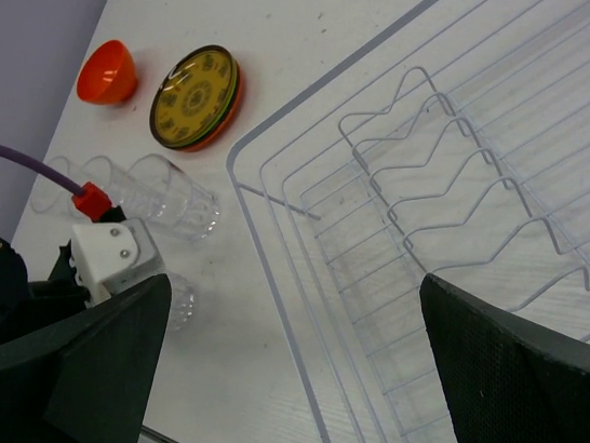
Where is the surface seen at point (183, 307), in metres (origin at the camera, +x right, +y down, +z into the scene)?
(-0.125, 0.096, 0.476)

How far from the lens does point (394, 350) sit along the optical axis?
352 millimetres

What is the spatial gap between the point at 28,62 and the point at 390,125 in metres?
0.733

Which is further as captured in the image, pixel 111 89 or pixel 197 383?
pixel 111 89

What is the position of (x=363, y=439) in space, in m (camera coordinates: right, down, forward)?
(0.054, 0.173, 0.338)

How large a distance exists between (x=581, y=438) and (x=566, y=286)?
0.933ft

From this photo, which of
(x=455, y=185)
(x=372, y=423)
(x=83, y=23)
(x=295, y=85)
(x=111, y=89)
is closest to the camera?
(x=372, y=423)

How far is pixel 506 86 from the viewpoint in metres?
0.375

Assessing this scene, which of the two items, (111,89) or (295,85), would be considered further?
(111,89)

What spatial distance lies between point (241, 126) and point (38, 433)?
1.596 feet

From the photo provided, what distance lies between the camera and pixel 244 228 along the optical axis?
478mm

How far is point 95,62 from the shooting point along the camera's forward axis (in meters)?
0.697

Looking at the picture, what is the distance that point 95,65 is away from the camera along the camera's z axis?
0.697 metres

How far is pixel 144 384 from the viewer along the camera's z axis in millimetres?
123

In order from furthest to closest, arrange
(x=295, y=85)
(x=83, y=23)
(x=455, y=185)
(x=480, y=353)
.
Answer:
(x=83, y=23) > (x=295, y=85) > (x=455, y=185) > (x=480, y=353)

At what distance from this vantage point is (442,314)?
0.410 feet

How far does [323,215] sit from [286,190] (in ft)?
0.193

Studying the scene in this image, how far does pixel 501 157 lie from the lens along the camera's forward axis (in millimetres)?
355

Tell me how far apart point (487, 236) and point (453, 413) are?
0.256 meters

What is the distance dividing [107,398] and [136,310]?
24mm

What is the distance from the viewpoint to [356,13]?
497 millimetres

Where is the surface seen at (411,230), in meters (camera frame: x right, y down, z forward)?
(0.102, 0.008, 0.374)

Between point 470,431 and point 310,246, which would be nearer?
point 470,431
